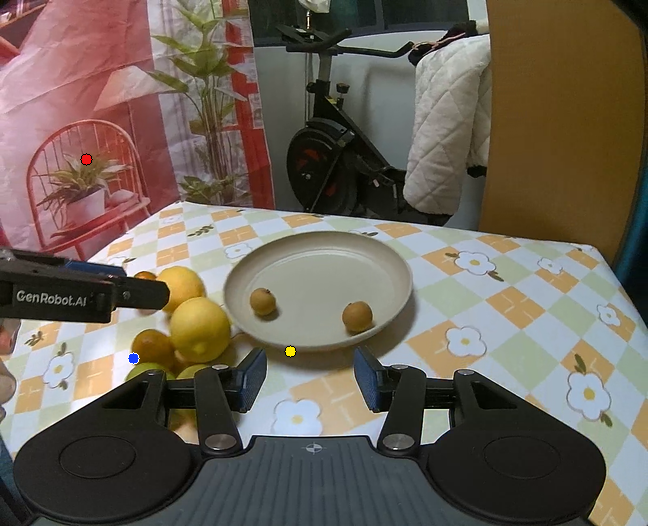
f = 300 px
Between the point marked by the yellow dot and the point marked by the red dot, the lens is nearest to the point marked by the yellow dot.
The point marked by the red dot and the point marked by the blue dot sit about 85cm from each other.
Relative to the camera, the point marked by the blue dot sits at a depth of 23cm.
